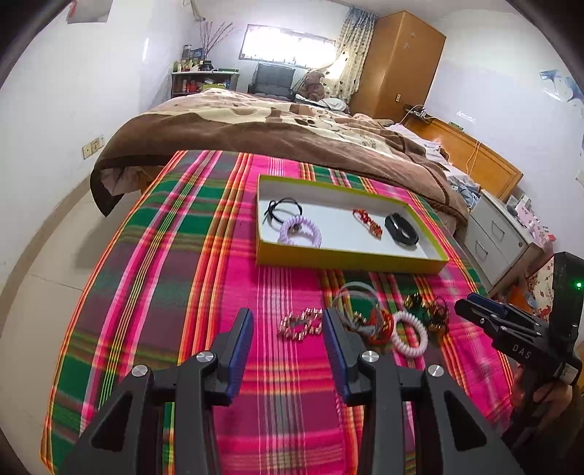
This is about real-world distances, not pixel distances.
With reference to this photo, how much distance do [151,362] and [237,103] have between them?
1270 mm

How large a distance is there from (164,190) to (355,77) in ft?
9.687

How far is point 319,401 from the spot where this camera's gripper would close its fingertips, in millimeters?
85

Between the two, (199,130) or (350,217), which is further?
(199,130)

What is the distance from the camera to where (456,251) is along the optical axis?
1.215 ft

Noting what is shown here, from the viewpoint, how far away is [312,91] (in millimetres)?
2137

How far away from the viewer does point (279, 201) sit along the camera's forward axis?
1.012 feet

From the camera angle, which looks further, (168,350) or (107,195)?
(107,195)

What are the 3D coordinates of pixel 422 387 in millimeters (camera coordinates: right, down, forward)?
(49, 49, 61)

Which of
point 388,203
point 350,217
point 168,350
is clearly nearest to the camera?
point 168,350

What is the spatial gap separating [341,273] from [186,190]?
0.813 feet

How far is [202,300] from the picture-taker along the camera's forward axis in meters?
0.189

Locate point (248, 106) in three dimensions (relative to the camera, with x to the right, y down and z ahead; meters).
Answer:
(-0.220, -0.802, 1.006)

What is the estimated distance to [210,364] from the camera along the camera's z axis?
7.2cm

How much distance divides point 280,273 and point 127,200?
1051 millimetres

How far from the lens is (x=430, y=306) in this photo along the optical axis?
0.236 m

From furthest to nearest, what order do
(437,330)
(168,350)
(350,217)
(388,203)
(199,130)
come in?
(199,130)
(388,203)
(350,217)
(437,330)
(168,350)

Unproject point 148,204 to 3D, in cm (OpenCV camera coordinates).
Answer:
(-19.2, -6.9, 25.7)

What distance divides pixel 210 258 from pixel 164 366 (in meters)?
0.120

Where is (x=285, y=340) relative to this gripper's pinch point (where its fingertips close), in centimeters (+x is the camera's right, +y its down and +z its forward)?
(-0.3, 3.8, 5.2)

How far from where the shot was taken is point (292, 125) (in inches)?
33.14

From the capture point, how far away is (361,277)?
256 millimetres

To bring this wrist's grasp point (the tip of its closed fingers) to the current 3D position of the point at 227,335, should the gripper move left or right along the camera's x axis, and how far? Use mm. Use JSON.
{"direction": "left", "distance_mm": 27}

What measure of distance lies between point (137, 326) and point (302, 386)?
14.6 cm

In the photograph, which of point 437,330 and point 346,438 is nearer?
point 346,438

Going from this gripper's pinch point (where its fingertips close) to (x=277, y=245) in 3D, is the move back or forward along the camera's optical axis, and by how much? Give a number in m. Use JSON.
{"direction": "forward", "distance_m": 0.084}

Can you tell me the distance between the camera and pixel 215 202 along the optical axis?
29.5 cm
